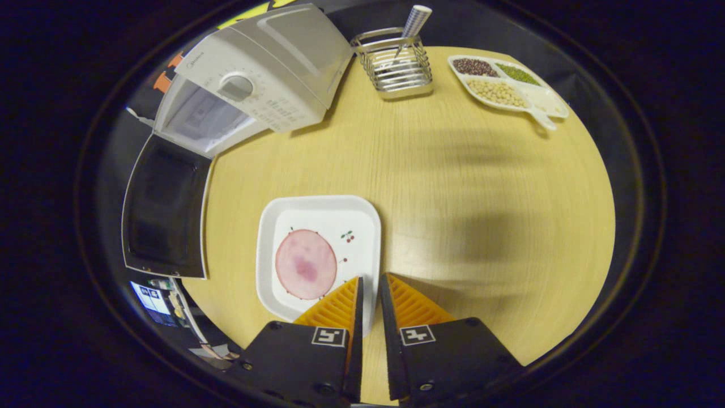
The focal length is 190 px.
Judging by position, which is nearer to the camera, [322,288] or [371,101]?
[322,288]

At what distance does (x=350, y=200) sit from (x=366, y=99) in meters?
0.166

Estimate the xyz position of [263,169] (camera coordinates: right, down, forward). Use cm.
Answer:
(-16.0, -7.0, 25.0)

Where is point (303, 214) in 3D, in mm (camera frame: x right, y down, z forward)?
(-66, 8, 190)

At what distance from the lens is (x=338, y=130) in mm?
207

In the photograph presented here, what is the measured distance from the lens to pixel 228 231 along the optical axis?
260 millimetres

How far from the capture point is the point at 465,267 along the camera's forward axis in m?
0.126

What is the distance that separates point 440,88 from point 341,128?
0.479ft

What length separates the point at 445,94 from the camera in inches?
6.48

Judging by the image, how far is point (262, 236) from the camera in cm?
18.8

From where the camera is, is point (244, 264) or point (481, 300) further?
point (244, 264)

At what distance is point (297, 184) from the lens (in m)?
0.211

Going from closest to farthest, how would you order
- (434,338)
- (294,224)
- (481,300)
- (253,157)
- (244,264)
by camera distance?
1. (434,338)
2. (481,300)
3. (294,224)
4. (244,264)
5. (253,157)

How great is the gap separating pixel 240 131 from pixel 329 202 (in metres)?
0.260

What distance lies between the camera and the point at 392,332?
7.1 centimetres

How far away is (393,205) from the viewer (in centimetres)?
16.1

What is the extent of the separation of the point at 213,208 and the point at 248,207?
0.176m

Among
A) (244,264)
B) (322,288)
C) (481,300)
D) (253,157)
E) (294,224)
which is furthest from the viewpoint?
(253,157)

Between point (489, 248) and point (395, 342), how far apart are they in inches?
4.47

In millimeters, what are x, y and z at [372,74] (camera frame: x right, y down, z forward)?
(9, -171, 151)

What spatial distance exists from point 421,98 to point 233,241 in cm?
37.5

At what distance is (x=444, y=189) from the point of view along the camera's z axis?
0.483 feet
